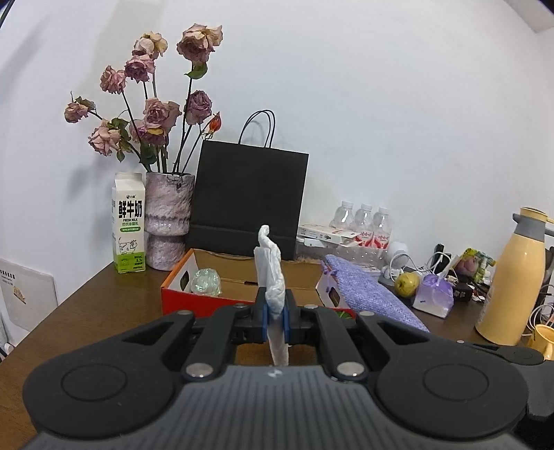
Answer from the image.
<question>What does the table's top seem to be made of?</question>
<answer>It seems to be made of dark brown wood.</answer>
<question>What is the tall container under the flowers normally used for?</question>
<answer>Holding flowers</answer>
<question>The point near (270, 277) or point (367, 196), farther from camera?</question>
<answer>point (367, 196)</answer>
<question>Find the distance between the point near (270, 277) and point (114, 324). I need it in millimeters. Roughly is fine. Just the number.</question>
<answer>372</answer>
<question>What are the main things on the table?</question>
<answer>Vase of flowers, carton, black bag, open box, clear bottles, purple cloth, tall yellowish container</answer>
